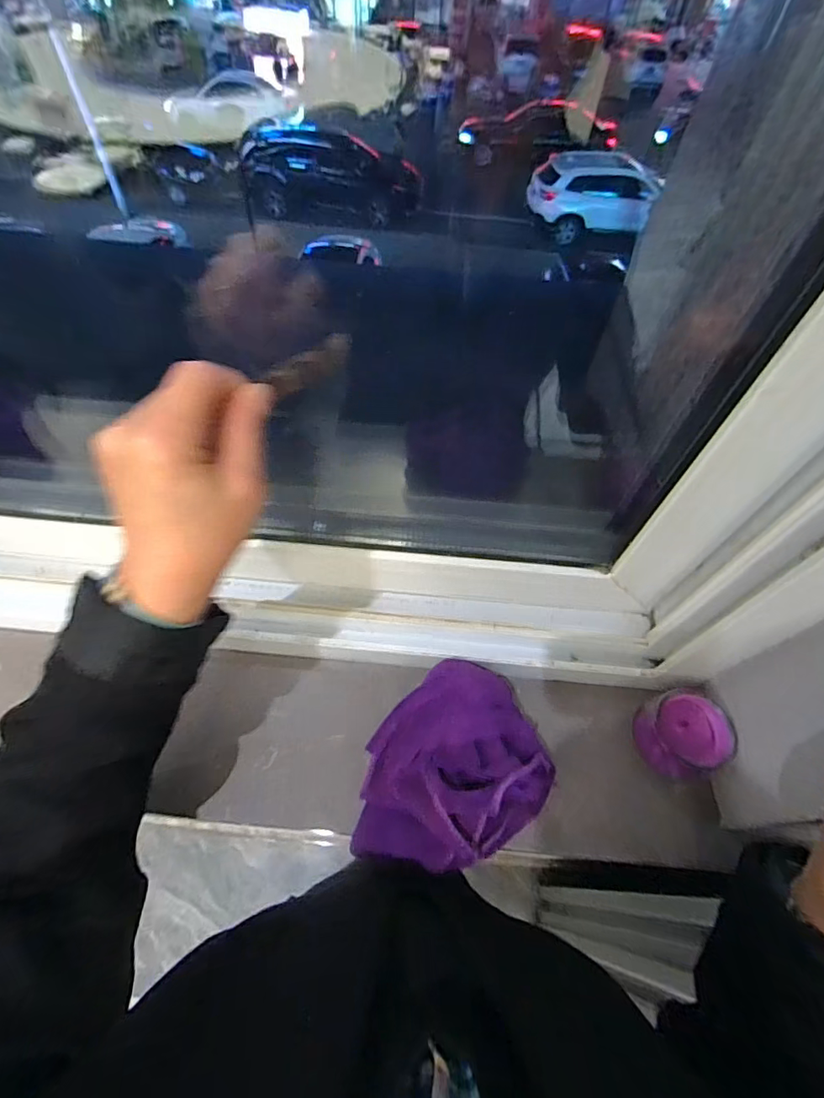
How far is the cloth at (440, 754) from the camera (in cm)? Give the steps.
Opposite edges: (452, 659), (452, 872)
Physical span ≈ 15.3 cm
Span in the image = 872 − 659 = 213 px
Focal length ≈ 470 px
Depth = focal length × physical span ÷ span in the image = 470 × 15.3 ÷ 213 = 33.8 cm
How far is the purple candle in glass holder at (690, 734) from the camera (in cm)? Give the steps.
Opposite edges: (632, 734), (735, 734)
Physical span ≈ 8.0 cm
Span in the image = 735 − 632 = 103 px
Depth = focal length × physical span ÷ span in the image = 470 × 8.0 ÷ 103 = 36.5 cm
